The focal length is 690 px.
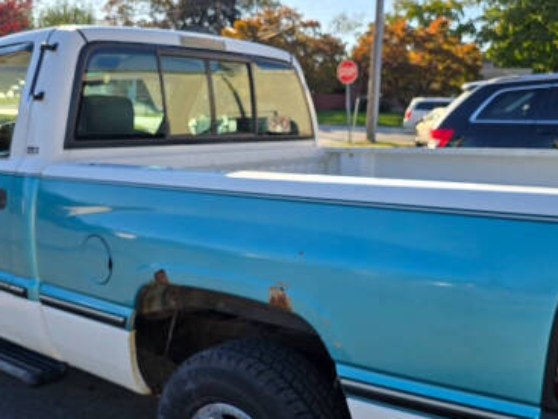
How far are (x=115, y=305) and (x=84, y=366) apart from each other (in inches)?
20.2

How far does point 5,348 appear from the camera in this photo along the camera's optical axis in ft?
11.6

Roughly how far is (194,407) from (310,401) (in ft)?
1.64

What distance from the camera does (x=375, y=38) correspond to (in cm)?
2168

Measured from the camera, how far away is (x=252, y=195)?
2263 millimetres

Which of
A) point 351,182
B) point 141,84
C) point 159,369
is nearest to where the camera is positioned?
point 351,182

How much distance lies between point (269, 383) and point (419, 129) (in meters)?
10.2

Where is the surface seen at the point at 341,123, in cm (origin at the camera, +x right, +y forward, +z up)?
(341, 3776, 461)

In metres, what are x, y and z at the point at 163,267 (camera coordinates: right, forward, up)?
(-0.42, 2.50, -0.21)

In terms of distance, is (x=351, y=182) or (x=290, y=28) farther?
(x=290, y=28)

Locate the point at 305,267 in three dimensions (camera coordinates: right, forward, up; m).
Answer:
(0.08, 2.09, -0.18)

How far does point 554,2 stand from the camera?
35.0m

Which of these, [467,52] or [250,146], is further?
[467,52]

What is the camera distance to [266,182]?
2.24m

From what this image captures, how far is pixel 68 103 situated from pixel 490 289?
7.22ft

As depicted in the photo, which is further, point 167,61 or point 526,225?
point 167,61

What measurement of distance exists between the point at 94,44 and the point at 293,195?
165 centimetres

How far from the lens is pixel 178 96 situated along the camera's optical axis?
12.3 feet

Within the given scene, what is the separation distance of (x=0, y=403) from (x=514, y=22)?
3757 centimetres

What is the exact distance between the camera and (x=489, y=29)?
130 ft

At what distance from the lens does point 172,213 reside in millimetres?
2478

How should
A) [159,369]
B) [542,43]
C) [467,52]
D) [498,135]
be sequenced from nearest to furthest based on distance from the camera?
[159,369], [498,135], [542,43], [467,52]

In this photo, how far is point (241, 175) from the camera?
238cm
